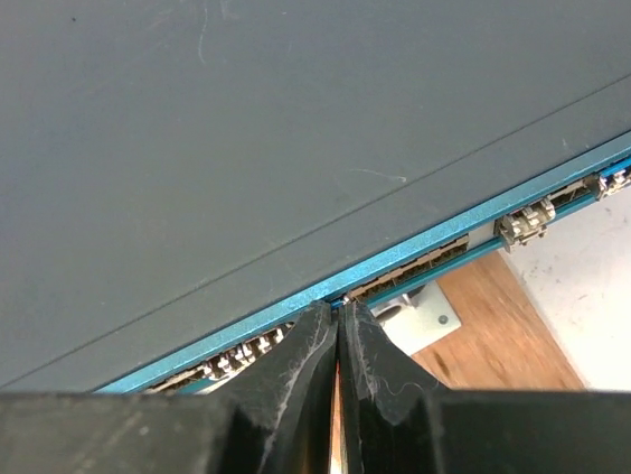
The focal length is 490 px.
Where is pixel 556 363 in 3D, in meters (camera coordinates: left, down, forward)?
(-0.206, 0.108, 0.398)

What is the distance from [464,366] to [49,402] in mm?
425

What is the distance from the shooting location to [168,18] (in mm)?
207

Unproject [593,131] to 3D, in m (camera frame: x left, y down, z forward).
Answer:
(-0.081, -0.031, 0.136)

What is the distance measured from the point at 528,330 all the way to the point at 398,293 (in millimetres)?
289

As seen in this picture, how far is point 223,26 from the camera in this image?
196 millimetres

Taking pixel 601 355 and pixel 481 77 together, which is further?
pixel 601 355

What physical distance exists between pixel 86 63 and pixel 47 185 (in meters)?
0.06

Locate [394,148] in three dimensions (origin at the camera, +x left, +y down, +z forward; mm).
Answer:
(-25, -28, 153)

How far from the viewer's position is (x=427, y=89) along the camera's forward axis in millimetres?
157

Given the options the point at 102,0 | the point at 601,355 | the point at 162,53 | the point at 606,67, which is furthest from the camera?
the point at 601,355

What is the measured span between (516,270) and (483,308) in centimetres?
4.8

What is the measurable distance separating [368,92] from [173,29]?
9.3 cm

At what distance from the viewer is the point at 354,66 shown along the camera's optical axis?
0.17 meters

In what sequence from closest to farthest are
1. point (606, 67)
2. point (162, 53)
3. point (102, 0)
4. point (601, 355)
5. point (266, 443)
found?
point (266, 443)
point (606, 67)
point (162, 53)
point (102, 0)
point (601, 355)

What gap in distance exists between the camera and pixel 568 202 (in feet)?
0.52

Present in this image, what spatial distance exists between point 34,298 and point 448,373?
0.34 m

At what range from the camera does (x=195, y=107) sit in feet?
0.61

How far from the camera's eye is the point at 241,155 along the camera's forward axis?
171mm

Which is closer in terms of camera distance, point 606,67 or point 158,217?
point 606,67

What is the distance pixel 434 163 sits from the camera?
0.482ft

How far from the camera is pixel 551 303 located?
41.9 cm

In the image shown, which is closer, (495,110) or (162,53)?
(495,110)
